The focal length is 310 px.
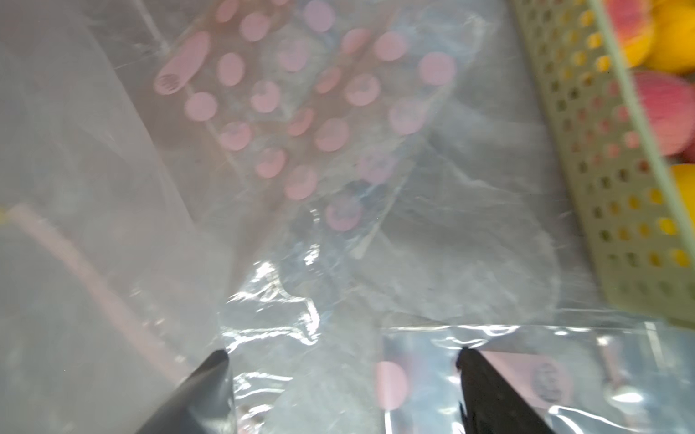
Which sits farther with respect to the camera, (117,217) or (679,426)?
(117,217)

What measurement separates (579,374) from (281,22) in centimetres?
33.5

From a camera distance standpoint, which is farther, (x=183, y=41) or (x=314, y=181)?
(x=183, y=41)

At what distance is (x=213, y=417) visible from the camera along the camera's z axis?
0.284 feet

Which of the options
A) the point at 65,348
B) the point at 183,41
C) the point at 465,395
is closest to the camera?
the point at 465,395

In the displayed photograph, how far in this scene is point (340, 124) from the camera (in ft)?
0.755

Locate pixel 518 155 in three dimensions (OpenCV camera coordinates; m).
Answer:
(0.134, -0.046, 0.239)

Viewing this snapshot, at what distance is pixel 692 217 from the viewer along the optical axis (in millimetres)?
166

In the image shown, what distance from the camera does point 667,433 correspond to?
203 millimetres

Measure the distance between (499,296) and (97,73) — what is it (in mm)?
394

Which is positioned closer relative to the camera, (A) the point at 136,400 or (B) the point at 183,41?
(A) the point at 136,400

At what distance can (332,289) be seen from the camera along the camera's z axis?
233 millimetres

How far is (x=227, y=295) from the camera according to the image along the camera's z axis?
0.237 metres

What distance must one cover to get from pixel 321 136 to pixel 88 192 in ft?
0.678

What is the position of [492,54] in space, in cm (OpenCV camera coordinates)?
(12.4, -13.0, 25.4)

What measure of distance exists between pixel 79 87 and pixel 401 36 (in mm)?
302

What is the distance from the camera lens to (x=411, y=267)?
0.758 feet

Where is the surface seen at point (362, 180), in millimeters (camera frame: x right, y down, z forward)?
(11, -26, 225)

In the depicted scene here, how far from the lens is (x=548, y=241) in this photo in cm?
22.7

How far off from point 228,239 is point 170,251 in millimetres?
48

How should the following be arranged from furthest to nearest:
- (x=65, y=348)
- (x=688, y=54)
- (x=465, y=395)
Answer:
(x=65, y=348)
(x=688, y=54)
(x=465, y=395)

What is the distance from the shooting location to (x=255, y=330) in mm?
232

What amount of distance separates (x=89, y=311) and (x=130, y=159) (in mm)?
118
